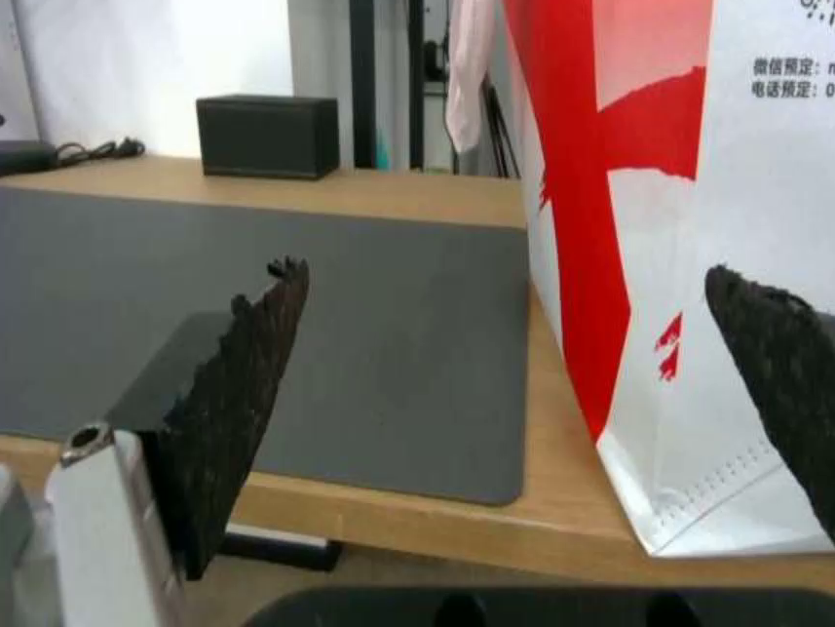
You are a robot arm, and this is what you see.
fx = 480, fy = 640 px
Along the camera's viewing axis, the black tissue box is 79.3 centimeters out.
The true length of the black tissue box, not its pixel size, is 23.0 centimeters.
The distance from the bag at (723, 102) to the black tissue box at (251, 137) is 77.1 centimeters.
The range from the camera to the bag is 18.8 centimeters.
